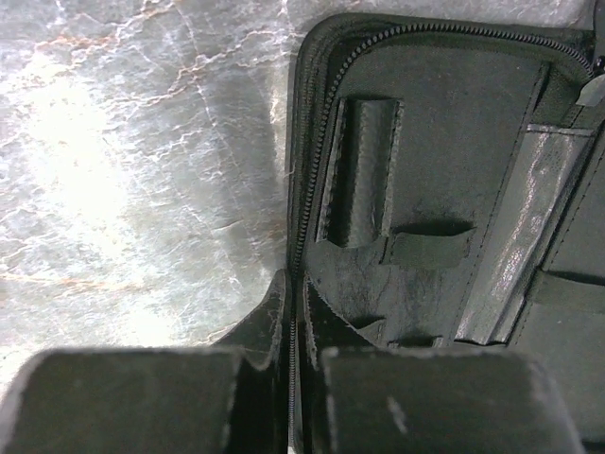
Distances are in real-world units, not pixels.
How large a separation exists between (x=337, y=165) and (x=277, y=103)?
29 mm

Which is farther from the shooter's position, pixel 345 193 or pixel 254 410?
pixel 345 193

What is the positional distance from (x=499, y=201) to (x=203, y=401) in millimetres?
157

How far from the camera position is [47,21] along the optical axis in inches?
3.83

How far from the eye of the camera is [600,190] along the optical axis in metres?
0.160

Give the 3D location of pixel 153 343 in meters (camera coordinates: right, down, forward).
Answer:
(-0.064, 0.050, 0.159)

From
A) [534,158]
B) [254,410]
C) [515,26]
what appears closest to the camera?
[254,410]

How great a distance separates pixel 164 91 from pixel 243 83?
0.080 feet

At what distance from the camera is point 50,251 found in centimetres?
12.8

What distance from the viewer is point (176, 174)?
0.125 m

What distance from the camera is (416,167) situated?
0.445 ft

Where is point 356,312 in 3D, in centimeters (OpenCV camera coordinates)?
(2.6, 3.9, 17.2)

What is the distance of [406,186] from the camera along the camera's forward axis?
0.139 metres

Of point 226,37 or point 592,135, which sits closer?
point 226,37

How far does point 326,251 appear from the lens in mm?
147

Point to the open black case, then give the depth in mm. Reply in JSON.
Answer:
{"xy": [435, 189], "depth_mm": 143}

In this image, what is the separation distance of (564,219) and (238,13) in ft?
0.523

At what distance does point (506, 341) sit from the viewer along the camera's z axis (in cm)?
19.8
